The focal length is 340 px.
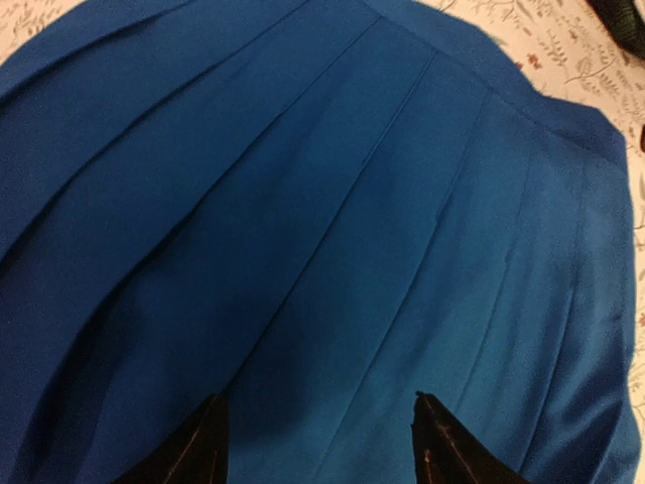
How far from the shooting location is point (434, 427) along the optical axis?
74 mm

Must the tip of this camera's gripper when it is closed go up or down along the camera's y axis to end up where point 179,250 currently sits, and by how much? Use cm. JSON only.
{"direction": "up", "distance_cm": 4.6}

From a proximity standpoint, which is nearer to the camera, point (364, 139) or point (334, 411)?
point (334, 411)

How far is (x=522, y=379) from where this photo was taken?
152mm

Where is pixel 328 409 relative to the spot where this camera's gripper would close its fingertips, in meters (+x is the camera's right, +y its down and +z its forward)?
(0.003, 0.022, 0.041)

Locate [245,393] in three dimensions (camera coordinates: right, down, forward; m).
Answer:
(-0.030, 0.063, 0.127)

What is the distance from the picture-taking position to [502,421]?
0.476 feet

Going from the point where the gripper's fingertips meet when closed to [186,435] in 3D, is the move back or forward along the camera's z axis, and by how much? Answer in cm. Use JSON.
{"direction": "back", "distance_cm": 2.5}

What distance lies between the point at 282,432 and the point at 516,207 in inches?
6.61

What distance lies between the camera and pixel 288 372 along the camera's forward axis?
0.440 ft

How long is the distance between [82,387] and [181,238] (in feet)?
0.264

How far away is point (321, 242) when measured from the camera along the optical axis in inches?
5.91

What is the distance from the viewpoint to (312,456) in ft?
0.423

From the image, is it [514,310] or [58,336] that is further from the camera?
[514,310]

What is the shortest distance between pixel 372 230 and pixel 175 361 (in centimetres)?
10.3

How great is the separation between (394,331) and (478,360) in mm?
49

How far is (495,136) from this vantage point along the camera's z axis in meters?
0.183

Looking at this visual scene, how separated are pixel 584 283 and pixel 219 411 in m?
0.210

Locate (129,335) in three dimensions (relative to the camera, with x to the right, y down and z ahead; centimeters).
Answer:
(-7.8, 4.0, 12.3)

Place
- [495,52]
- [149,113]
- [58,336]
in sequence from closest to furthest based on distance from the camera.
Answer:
[58,336]
[149,113]
[495,52]

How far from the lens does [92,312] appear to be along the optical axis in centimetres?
11.9

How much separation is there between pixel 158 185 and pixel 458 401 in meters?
0.174

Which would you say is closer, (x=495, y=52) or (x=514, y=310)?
(x=514, y=310)

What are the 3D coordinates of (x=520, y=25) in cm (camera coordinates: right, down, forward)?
(17.4, -18.4, 22.4)

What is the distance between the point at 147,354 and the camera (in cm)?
12.2

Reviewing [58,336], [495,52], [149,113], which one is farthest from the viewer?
[495,52]

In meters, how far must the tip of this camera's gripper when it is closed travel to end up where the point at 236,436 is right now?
0.053
